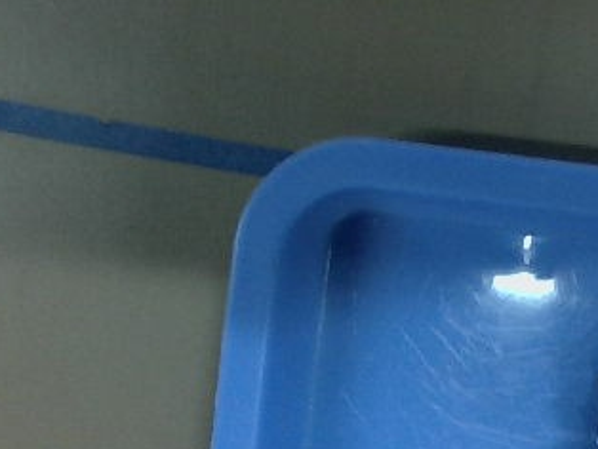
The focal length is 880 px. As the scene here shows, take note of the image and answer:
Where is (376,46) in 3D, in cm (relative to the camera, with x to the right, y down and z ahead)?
(2.4, -5.6, 27.8)

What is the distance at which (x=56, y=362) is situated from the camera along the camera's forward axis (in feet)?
1.00

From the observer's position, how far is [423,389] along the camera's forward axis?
0.943 ft

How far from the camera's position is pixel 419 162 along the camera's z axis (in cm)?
25.1

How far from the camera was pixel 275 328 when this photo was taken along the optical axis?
10.42 inches

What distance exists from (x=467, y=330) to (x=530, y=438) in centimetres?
4.2

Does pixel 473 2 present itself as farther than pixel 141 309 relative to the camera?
No

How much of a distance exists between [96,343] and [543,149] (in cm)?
16.0

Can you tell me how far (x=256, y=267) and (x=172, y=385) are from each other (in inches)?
2.56

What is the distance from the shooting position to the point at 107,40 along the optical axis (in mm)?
289

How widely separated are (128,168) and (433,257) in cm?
10.2

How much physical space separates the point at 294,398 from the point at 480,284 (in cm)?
7.0

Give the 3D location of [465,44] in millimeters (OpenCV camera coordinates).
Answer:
(52, -57, 274)

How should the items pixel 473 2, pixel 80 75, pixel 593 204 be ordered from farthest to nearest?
1. pixel 80 75
2. pixel 473 2
3. pixel 593 204

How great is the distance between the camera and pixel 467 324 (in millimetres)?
283

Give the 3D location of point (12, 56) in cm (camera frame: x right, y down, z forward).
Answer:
(-9.0, -5.4, 29.4)

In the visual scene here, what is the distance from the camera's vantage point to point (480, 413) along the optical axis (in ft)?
0.94

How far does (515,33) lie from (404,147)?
57 mm

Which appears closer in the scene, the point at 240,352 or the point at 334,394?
the point at 240,352

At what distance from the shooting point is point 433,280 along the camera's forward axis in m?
0.28

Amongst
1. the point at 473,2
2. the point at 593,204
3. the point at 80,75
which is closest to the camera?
the point at 593,204

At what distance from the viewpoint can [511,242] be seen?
0.908 ft

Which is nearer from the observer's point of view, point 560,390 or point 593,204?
point 593,204
